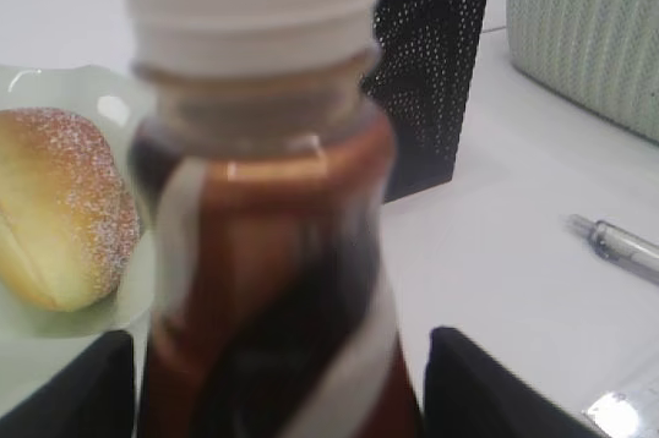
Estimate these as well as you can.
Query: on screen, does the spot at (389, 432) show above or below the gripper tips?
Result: below
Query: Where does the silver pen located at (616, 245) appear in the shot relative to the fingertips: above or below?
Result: above
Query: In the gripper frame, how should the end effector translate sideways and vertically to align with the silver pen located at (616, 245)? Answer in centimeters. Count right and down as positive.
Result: 14.5, 3.3
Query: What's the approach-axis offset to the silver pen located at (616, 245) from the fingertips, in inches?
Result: 5.4
